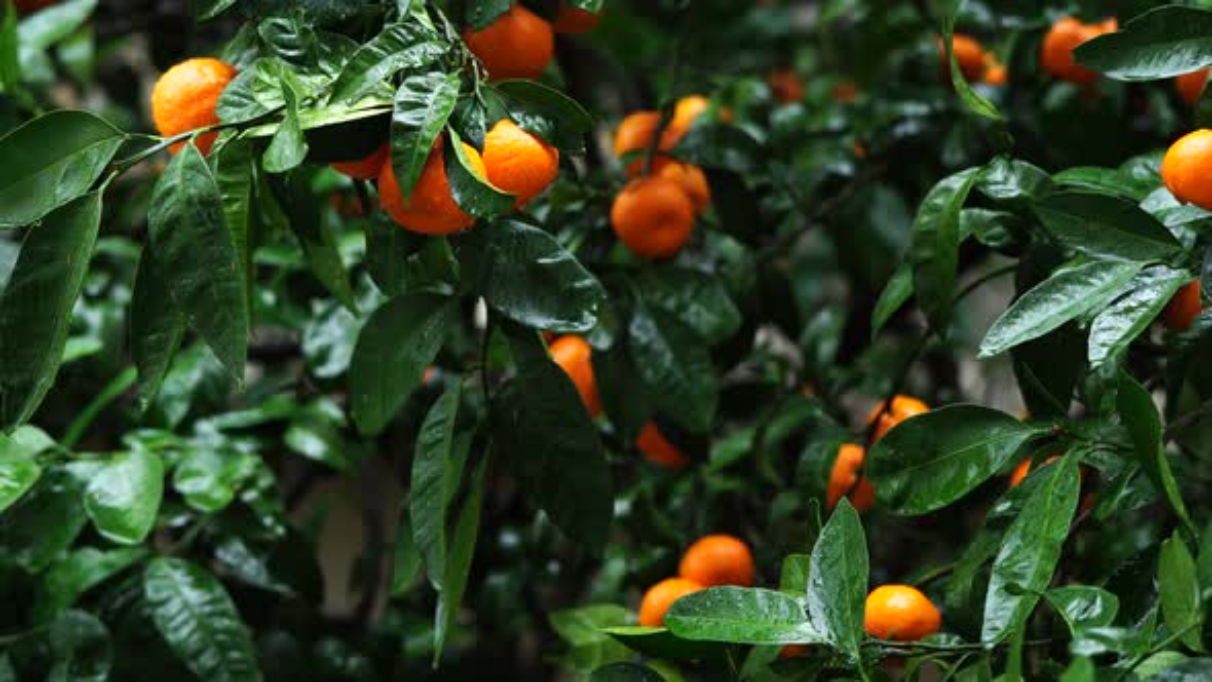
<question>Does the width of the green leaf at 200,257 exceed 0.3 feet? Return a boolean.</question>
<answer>False</answer>
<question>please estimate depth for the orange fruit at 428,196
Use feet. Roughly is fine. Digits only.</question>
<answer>4</answer>
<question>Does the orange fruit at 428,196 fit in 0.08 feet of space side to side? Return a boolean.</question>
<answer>False</answer>
